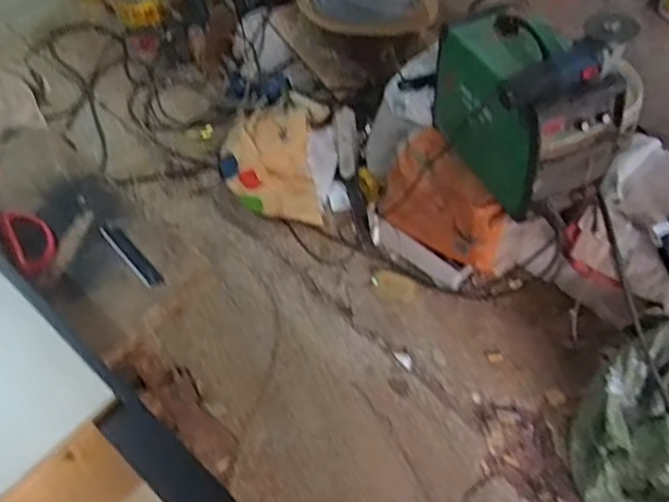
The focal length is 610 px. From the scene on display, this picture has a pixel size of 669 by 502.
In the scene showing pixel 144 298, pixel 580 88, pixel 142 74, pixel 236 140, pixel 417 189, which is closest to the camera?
pixel 144 298

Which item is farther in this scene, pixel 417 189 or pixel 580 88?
pixel 417 189

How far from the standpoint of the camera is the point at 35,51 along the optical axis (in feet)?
7.358

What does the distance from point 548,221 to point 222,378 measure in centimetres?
85.9

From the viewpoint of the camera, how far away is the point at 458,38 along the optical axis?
1306mm

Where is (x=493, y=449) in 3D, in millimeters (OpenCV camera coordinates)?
(374, 465, 1420)

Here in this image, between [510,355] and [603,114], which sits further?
[510,355]

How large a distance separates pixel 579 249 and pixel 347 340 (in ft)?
1.987

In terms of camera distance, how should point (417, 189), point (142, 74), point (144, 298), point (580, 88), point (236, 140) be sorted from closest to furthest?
1. point (144, 298)
2. point (580, 88)
3. point (417, 189)
4. point (236, 140)
5. point (142, 74)

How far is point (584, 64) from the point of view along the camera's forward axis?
1156 millimetres

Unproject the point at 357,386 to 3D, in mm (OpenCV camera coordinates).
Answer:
(58, 336, 1499)

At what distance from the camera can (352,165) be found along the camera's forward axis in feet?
5.977

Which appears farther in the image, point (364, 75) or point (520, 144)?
point (364, 75)

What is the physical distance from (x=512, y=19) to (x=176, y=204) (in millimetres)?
1068

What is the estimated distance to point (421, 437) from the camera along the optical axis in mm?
1424

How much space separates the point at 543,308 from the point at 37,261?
1.292 meters

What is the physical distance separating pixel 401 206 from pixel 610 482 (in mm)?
775

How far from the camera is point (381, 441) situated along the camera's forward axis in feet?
4.685

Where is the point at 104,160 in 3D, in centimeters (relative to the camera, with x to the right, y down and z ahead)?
(-73.4, -29.0, 193.0)

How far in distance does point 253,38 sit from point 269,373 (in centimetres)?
124.8

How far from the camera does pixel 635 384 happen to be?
135.7 centimetres

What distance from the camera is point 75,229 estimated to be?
69.6cm

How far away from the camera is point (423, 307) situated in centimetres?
160.3
